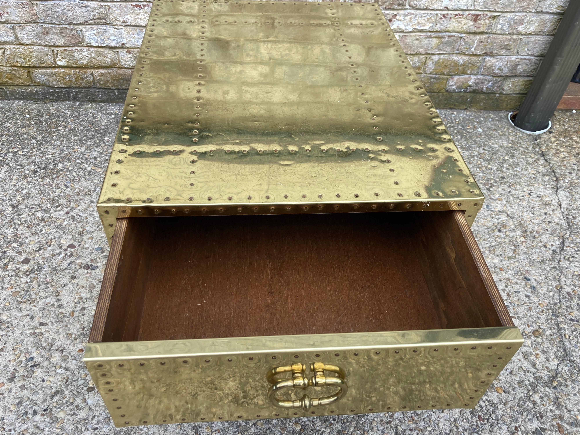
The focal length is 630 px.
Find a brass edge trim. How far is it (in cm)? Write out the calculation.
Pixel: (300, 344)
Edges: (87, 351), (519, 333)
Apparent span = √((519 - 87)² + (351 - 333)²) = 432 px
Real span ≈ 54.5 cm
Distance from the camera = focal length × real span / apparent span = 630 × 54.5 / 432 = 79.5 cm
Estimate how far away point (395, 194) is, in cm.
94.8
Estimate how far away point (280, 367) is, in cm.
80.9
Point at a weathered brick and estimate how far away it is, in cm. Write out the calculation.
Pixel: (48, 35)
Edges: (16, 33), (82, 36)
Apparent span = √((82 - 16)² + (36 - 33)²) = 66 px
Real span ≈ 19.2 cm
Distance from the camera = focal length × real span / apparent span = 630 × 19.2 / 66 = 183.3 cm
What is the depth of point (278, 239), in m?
1.224
